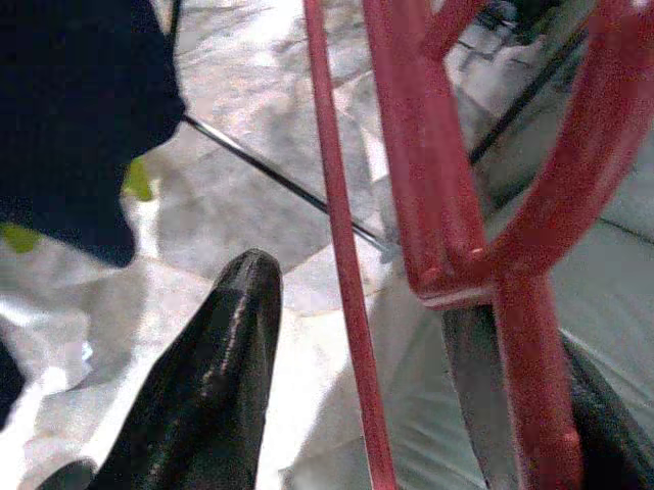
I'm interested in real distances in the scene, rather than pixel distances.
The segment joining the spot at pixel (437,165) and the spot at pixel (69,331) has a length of 73.2 centimeters.
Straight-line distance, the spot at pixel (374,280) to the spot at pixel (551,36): 58.6 centimeters.
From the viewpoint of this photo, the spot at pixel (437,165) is 8.6 centimeters away.
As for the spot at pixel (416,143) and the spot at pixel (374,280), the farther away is the spot at pixel (374,280).
